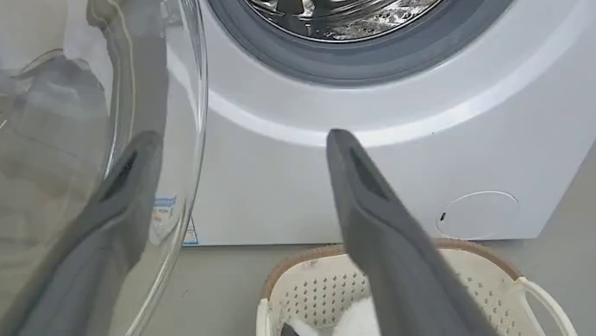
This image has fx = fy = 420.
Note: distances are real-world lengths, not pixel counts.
How long would a straight line from the spot at (277, 148) to the spot at (357, 100) be? Roughly 0.115 meters in a straight line.
For this image, determine the depth of the spot at (277, 148). Looks like 0.539 meters.
Please report the distance between the lens and the spot at (529, 57). 0.485 meters from the camera.
